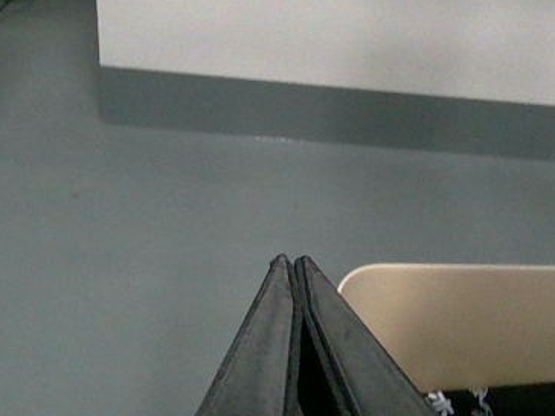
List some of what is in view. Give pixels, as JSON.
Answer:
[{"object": "smooth grey-green floor", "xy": [46, 293]}]

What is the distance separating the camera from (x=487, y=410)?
668mm

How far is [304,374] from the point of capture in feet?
0.281

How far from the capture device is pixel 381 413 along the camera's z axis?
0.069 metres

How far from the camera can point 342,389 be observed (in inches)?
2.88

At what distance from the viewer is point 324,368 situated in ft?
0.255

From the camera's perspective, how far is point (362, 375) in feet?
0.244

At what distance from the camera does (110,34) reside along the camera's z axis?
39.87 inches

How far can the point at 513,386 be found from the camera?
68.8 cm
